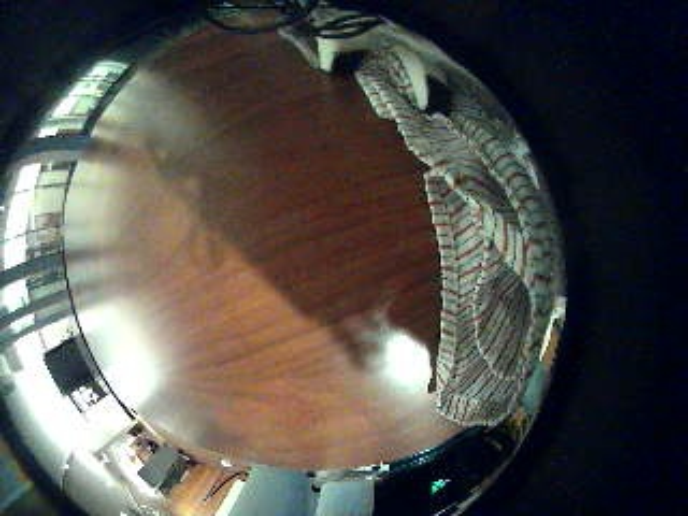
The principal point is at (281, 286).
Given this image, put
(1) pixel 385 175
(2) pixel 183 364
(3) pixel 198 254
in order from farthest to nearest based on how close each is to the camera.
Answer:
(2) pixel 183 364
(3) pixel 198 254
(1) pixel 385 175

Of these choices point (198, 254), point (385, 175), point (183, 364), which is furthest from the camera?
point (183, 364)

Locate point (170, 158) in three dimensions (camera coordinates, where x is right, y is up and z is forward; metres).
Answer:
(-0.049, 0.058, 0.050)

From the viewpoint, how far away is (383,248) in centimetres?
4.1

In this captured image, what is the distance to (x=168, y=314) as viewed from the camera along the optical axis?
0.07 m

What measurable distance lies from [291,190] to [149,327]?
0.10 meters

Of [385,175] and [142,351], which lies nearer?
[385,175]

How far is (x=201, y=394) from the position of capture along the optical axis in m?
0.08

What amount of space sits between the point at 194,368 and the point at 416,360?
0.335 feet

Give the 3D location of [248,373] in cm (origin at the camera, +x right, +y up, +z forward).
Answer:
(-1.4, -3.8, 6.4)

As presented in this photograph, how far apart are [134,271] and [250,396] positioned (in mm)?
93

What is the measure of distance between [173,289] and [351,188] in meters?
0.08

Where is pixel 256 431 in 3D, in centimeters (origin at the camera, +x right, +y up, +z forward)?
(-1.4, -9.0, 7.7)

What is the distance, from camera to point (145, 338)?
0.276 ft

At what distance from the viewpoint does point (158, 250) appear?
6.2 centimetres

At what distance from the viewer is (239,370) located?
0.214 feet

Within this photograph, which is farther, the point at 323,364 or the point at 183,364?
the point at 183,364

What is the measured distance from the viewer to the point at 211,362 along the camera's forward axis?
0.227 ft

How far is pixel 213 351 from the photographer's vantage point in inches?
2.62

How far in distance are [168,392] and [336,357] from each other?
13.0cm

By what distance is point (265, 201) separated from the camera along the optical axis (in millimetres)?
46

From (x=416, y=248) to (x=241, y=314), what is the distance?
6.2 cm
